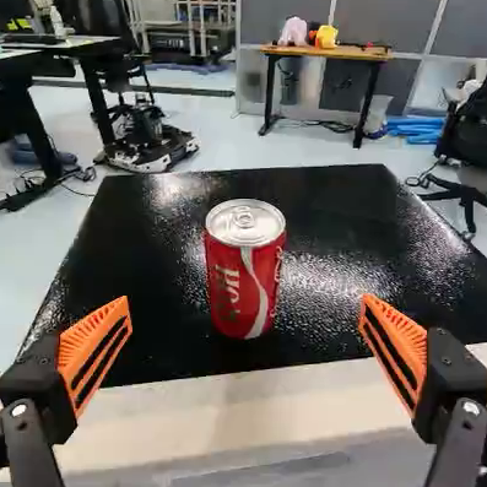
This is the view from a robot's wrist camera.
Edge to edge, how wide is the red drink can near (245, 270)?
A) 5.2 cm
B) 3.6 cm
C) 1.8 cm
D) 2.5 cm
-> A) 5.2 cm
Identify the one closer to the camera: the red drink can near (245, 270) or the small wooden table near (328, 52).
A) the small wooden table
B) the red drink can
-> B) the red drink can
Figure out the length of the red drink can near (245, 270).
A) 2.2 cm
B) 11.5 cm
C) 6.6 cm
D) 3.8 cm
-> B) 11.5 cm
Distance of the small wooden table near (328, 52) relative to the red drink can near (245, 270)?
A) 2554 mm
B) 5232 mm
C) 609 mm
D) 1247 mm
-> A) 2554 mm
